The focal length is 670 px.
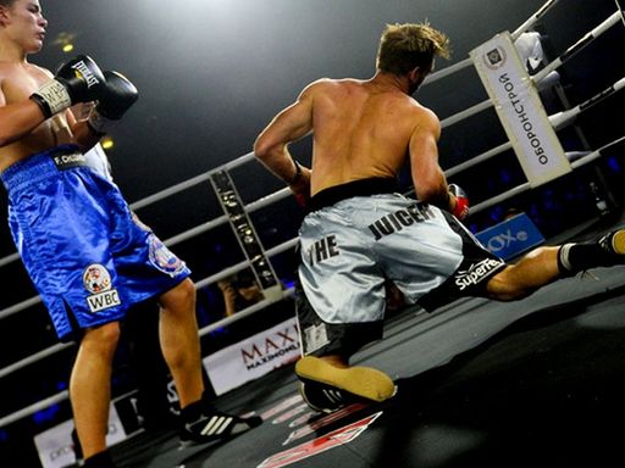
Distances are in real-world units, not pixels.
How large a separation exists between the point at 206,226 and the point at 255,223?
12.0 feet

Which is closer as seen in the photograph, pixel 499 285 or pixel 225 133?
pixel 499 285

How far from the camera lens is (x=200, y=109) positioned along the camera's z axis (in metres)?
7.94

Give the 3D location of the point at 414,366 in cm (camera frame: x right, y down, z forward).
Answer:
(26, 34, 171)

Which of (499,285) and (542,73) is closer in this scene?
(499,285)

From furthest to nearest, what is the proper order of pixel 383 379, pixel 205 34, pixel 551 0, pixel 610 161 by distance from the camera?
pixel 205 34, pixel 610 161, pixel 551 0, pixel 383 379

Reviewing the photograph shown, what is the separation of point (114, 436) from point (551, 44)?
10.1 ft

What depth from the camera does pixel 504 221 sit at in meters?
3.49

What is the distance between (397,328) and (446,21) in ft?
18.5

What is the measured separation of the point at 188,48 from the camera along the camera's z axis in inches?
291

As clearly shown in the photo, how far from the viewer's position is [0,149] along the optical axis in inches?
66.6

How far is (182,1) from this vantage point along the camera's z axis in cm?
692

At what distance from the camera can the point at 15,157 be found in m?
1.71

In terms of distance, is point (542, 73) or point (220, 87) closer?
point (542, 73)

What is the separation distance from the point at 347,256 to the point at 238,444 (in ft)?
1.79

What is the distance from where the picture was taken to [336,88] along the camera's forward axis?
1.83m

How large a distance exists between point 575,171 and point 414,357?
5.97 feet

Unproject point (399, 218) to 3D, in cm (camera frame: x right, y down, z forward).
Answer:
(21, -4, 161)

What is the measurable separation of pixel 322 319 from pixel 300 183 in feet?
1.79

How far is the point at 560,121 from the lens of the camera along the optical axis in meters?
3.10

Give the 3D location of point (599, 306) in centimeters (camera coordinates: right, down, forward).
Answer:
(59, 15, 137)

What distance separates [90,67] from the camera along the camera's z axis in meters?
1.74

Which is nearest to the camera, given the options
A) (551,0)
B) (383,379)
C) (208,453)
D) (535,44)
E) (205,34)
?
(383,379)
